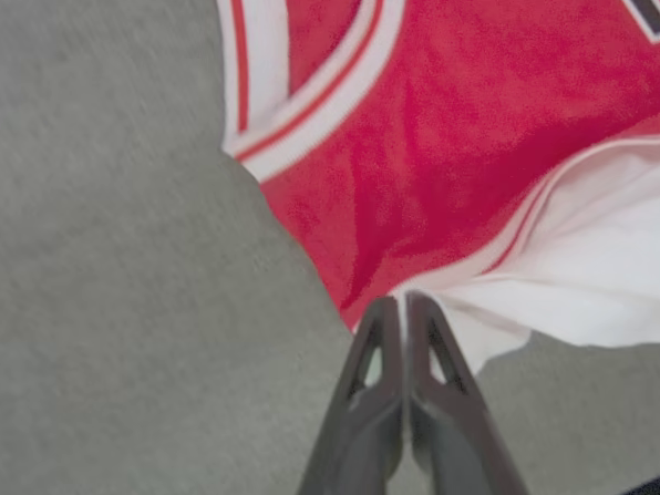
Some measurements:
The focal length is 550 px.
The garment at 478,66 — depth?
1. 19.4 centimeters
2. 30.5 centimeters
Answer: 1.
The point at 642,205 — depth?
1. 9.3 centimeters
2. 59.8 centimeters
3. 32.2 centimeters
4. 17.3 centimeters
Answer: 4.
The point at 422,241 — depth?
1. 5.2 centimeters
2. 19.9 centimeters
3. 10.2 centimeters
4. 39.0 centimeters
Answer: 2.
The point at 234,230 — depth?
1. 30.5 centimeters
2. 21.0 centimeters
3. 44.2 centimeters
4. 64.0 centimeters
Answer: 2.
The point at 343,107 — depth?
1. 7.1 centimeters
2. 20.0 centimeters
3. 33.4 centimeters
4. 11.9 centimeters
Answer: 2.
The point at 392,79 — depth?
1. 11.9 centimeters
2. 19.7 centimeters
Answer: 2.
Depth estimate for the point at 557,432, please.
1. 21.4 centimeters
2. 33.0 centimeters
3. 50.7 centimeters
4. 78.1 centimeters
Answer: 1.
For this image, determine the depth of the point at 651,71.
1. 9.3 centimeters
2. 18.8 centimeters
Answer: 2.
